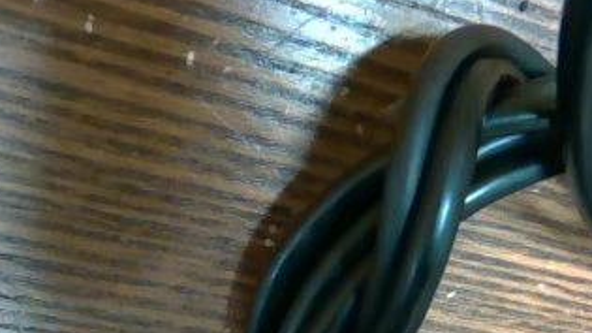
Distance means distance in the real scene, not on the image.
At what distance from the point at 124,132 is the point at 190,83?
11mm

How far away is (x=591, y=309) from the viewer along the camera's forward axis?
107 millimetres

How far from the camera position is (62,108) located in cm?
8.4

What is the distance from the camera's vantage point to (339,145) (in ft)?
0.30

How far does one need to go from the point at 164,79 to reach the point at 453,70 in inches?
1.54

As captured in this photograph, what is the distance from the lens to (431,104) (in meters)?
0.08

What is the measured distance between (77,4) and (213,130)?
0.02 m

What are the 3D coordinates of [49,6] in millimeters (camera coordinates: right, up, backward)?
(-32, 20, -81)

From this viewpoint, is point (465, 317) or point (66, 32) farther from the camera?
point (465, 317)

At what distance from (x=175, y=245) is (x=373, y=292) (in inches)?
1.20

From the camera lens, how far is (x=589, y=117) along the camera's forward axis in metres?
0.08

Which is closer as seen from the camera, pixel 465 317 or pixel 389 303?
pixel 389 303

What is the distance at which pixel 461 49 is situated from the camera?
3.33 inches

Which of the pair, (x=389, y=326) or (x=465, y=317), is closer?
(x=389, y=326)

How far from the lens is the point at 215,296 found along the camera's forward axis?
0.09 metres

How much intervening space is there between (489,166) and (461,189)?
0.038 ft

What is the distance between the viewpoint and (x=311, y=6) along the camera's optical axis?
3.43 inches

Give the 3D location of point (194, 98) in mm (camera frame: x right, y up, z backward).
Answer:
(-14, 9, -87)

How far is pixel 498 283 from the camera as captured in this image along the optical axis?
10.3 cm

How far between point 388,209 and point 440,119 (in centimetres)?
1.3

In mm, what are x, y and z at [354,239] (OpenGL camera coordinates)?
(8, -11, -88)
